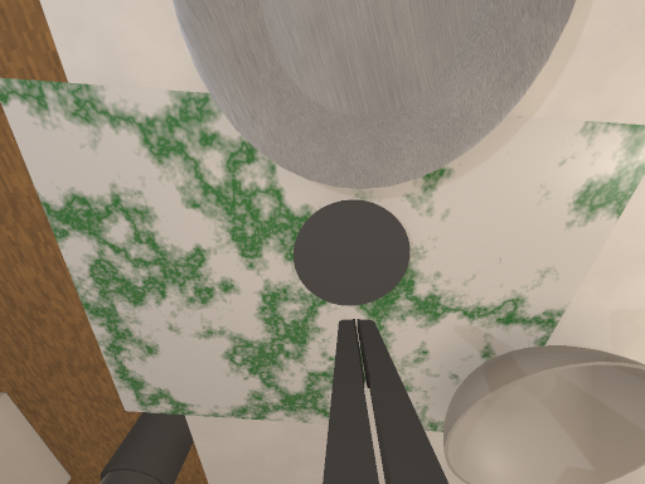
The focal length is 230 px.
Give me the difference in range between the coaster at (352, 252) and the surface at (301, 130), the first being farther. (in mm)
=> 39
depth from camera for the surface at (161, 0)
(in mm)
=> 133
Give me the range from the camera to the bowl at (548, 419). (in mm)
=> 248
